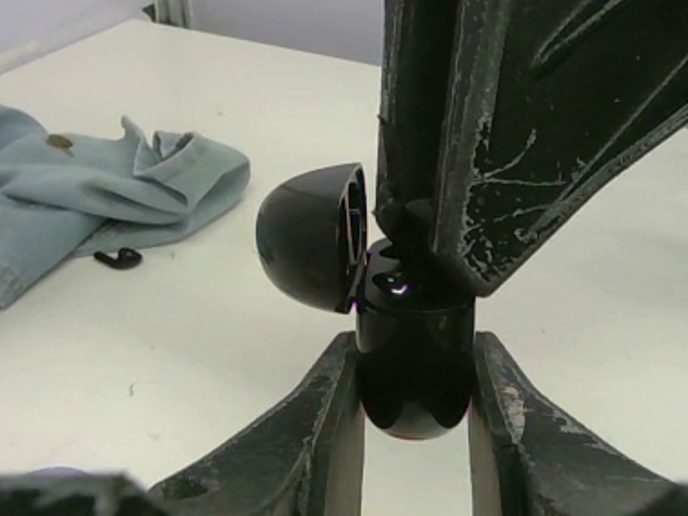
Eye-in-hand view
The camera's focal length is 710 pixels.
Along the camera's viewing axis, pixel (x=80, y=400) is 39.5 centimeters out.
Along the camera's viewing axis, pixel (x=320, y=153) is 62.1 centimeters out.
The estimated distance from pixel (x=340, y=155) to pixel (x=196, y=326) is 23.5 centimeters.
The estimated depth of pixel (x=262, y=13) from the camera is 89.7 centimeters.
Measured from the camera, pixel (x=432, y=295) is 11.5 centimeters away.
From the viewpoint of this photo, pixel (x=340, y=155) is 61.8 centimeters away.
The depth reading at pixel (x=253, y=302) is 45.9 centimeters.
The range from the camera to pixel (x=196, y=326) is 44.2 centimeters.
